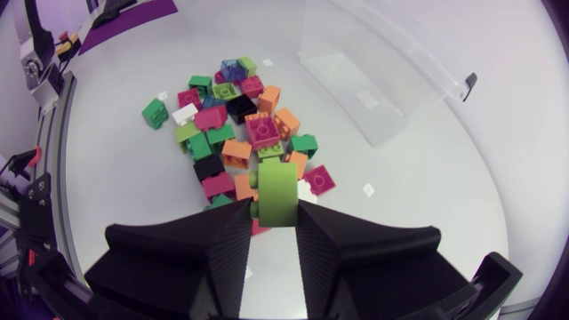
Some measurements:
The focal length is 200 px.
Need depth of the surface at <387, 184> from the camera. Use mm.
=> 268 millimeters.
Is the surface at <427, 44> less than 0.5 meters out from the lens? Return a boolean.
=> True
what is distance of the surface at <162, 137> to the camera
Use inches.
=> 9.9 inches.
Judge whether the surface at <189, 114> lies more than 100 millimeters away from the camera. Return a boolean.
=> True
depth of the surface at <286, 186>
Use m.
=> 0.097 meters.
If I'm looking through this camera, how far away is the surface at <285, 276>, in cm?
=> 19.3 centimeters.
